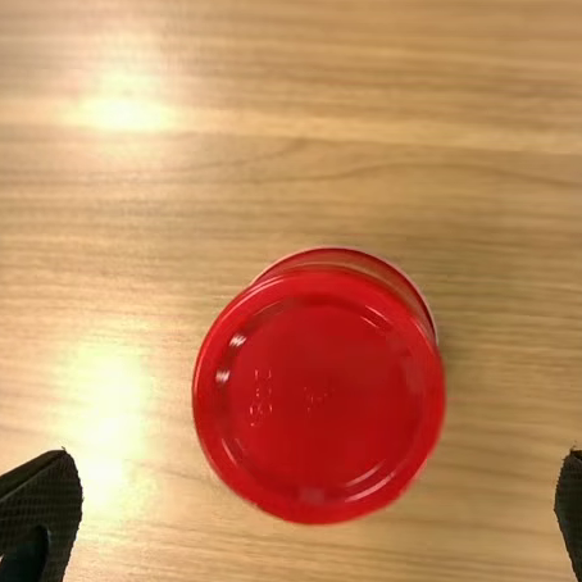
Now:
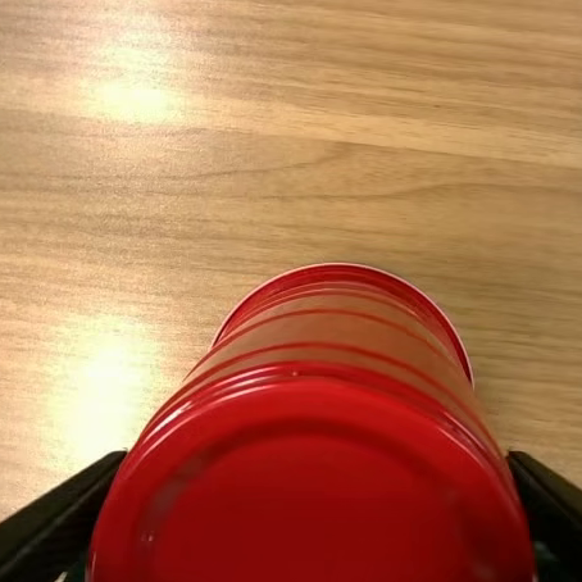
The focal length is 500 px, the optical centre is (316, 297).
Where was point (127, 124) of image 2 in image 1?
[136, 131]
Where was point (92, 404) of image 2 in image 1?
[116, 347]
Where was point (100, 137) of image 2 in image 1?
[115, 142]
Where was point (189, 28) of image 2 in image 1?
[180, 57]
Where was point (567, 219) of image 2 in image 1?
[469, 186]
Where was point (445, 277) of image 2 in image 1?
[381, 234]
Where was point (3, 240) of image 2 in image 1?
[42, 224]
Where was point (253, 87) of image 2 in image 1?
[230, 99]
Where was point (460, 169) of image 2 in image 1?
[388, 153]
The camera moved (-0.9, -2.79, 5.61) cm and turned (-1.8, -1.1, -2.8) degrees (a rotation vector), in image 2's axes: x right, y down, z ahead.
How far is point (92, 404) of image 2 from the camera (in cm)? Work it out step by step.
Same point in image 1: (116, 347)
Lens distortion: small
With the camera's turn undone = (116, 347) rotated by (1.8, 1.1, 2.8) degrees = (126, 321)
Parallax in y = 321 - 404 = -83 px
Pixels from centre = 321 - 297 = 24 px
Depth = (focal length · move down - pixels from centre · move ahead) / parallax = (500 · (-2.79) - 24 · 5.61) / (-83) = (-1395 - 134.64) / (-83) = -1529.64 / (-83) = 18.4 cm
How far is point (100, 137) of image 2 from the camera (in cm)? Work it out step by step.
Same point in image 1: (115, 142)
Lens distortion: small
With the camera's turn undone = (115, 142) rotated by (1.8, 1.1, 2.8) degrees = (132, 116)
Parallax in x = 132 - 100 = 32 px
Pixels from centre = 132 - 316 = -184 px
Depth = (focal length · move right - pixels from centre · move ahead) / parallax = (500 · (-0.9) - (-184) · 5.61) / 32 = (-450 - (-1032.24)) / 32 = 582.24 / 32 = 18.2 cm
